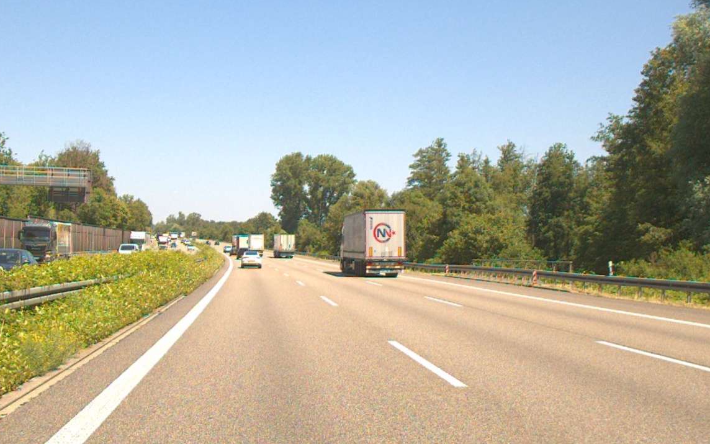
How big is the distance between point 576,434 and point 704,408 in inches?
90.4

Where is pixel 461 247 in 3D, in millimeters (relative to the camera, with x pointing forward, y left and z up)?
(79305, -8300, -1905)

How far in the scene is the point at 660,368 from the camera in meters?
13.6

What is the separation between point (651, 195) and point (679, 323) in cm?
5747

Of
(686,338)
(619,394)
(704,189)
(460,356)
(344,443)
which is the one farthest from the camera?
(704,189)

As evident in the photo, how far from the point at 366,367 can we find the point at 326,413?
3.79 metres

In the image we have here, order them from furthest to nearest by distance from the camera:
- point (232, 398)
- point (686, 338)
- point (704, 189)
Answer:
point (704, 189), point (686, 338), point (232, 398)

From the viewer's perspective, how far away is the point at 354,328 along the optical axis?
65.6 feet

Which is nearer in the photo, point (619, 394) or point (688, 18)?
point (619, 394)

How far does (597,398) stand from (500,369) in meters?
2.64

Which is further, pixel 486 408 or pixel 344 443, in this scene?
pixel 486 408

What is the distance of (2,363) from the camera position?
10.4m

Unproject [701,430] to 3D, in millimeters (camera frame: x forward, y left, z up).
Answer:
(8855, -2993, -1721)

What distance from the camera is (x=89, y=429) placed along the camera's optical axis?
8.47 meters

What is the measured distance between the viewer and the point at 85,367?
13010mm

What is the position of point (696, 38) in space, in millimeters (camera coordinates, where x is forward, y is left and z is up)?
(56156, -18529, 9488)

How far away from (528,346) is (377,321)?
604 cm

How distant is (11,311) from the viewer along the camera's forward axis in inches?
604

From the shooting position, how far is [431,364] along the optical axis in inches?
547

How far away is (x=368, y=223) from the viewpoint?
61.1 metres

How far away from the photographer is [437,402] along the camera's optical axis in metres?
10.4

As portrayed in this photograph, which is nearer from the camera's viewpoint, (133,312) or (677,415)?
(677,415)

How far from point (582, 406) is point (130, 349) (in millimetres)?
7776
